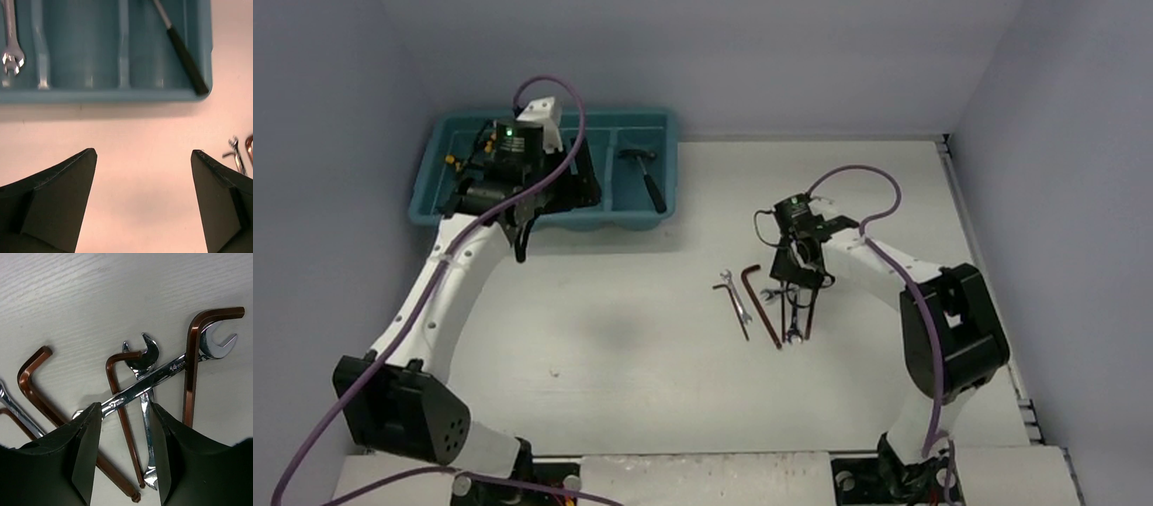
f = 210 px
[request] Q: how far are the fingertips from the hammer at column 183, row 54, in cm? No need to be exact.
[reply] 22
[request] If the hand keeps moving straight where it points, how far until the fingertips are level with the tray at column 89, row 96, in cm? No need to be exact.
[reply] 13
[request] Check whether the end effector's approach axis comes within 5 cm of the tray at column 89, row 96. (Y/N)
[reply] N
